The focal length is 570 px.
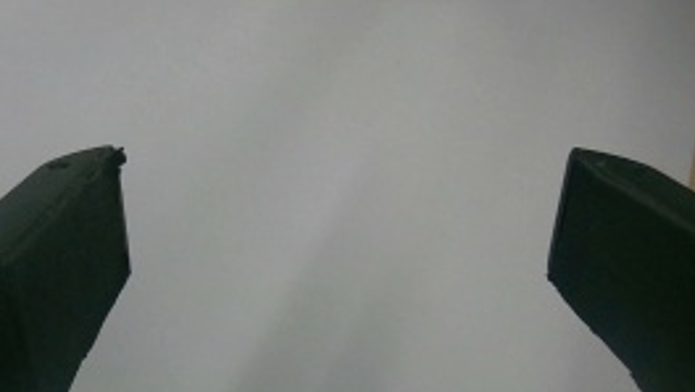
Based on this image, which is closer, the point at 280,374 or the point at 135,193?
the point at 280,374

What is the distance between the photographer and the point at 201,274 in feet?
0.64

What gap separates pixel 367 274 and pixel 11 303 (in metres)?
0.15

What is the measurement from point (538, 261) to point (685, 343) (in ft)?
0.50

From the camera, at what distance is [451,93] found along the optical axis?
0.27m

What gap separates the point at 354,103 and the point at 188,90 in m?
0.07

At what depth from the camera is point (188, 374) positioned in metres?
0.18

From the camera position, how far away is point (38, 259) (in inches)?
2.83

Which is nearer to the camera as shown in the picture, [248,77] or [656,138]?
[248,77]

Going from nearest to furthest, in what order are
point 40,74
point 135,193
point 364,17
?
point 135,193 → point 40,74 → point 364,17

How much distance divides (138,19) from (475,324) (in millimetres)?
196

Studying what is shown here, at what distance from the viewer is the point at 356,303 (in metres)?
0.20

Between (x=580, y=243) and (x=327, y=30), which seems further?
(x=327, y=30)

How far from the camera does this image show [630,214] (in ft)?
0.29

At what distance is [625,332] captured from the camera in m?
0.09

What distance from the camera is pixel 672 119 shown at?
0.29m

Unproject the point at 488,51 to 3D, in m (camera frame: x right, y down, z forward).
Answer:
(0.069, -0.071, 0.289)

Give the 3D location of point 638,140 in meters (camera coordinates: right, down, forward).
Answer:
(0.135, -0.026, 0.277)

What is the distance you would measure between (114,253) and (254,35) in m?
0.19

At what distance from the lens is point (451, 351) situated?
20.0 centimetres

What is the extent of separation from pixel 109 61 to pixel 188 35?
0.04 meters

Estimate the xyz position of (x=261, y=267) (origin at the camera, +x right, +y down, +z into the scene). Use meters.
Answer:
(-0.031, 0.025, 0.203)

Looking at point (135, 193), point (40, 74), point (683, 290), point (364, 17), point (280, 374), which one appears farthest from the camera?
point (364, 17)
